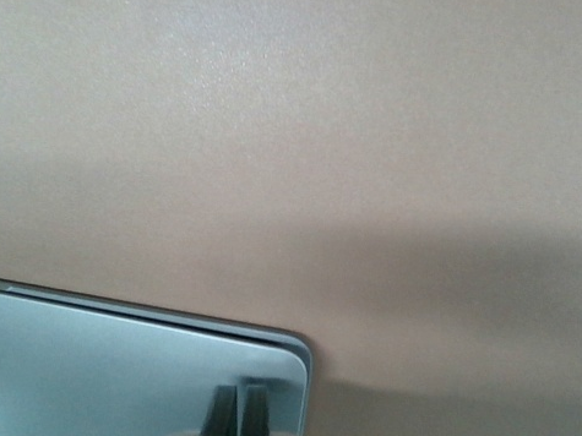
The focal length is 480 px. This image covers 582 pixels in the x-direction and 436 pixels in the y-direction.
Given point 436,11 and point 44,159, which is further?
point 44,159

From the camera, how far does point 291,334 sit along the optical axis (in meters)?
0.179

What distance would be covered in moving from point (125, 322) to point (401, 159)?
121 mm

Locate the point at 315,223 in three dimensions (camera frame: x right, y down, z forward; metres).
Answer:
(0.009, 0.002, 0.176)

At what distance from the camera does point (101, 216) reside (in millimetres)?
187

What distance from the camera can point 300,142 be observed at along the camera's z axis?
0.570 ft

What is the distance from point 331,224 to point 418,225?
0.031 meters

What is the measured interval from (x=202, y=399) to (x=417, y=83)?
0.466 feet

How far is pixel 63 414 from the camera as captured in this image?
0.627 ft

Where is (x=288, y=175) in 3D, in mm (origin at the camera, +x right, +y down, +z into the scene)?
(-1, -15, 176)

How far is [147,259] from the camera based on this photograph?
0.611 feet

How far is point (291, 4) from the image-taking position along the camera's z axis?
0.169 m

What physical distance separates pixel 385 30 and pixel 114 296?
5.70 inches

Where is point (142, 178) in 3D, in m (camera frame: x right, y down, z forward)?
(-0.058, -0.015, 0.183)

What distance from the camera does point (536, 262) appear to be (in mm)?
168

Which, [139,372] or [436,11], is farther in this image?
[139,372]

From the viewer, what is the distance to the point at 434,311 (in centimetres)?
17.5

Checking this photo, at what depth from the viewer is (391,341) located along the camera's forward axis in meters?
0.178

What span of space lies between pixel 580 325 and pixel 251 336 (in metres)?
0.118

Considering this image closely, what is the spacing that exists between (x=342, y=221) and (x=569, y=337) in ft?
0.298
